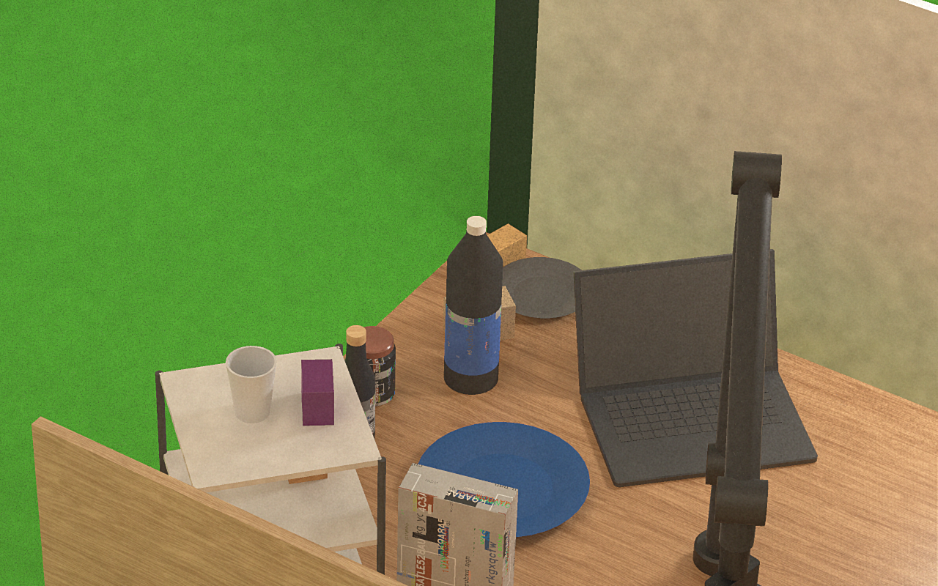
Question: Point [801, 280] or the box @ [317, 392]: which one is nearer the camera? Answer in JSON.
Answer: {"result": "box @ [317, 392]"}

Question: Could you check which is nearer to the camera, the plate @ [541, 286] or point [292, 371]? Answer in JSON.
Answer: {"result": "point [292, 371]"}

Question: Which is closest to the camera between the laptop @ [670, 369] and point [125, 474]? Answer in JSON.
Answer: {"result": "point [125, 474]"}

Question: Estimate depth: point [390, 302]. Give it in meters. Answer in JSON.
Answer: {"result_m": 6.30}

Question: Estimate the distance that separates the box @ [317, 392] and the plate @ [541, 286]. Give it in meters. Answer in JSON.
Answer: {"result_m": 0.89}

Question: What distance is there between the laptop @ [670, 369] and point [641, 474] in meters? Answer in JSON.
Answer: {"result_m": 0.24}

